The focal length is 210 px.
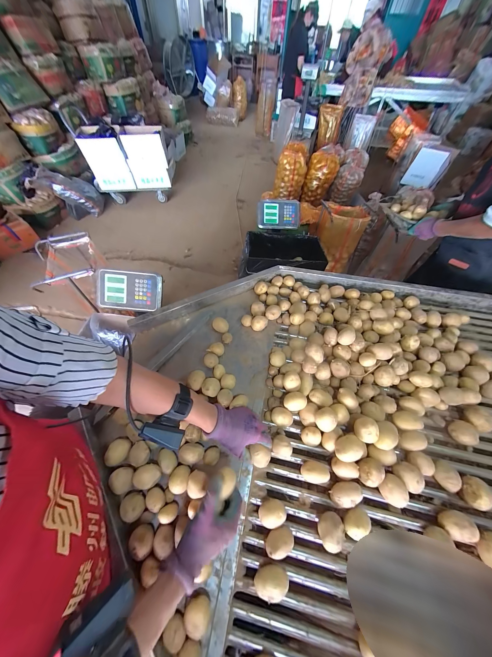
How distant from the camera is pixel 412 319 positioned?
26.24 inches

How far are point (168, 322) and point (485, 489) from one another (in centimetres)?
86.2

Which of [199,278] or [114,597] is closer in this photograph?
[114,597]

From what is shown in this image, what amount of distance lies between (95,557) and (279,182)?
106.27 inches

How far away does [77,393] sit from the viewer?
0.864ft

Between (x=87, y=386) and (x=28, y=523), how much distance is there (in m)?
0.13

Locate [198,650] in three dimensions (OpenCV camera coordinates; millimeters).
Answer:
(-75, 505, 325)

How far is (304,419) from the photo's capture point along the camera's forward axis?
0.51 metres

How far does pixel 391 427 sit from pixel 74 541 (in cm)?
58.0

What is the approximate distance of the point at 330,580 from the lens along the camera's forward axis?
0.38m

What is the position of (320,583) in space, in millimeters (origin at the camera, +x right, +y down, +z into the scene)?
(136, 466, 377)

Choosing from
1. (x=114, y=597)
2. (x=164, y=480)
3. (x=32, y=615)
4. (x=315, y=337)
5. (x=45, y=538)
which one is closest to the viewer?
(x=32, y=615)

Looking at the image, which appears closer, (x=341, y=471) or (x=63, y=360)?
(x=63, y=360)

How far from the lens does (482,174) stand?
2.439 feet

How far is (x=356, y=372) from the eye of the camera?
1.839 ft

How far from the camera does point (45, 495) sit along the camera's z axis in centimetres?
22.5

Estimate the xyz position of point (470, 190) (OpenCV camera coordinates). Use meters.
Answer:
(0.851, -0.523, 0.782)

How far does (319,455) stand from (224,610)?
12.26 inches

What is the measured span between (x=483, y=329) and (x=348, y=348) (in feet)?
1.62

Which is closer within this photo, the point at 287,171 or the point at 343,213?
the point at 343,213

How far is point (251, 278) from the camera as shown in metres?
0.76

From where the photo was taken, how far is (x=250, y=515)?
431mm

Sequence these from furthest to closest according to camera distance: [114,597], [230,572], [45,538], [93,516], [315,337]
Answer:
[315,337], [230,572], [93,516], [114,597], [45,538]
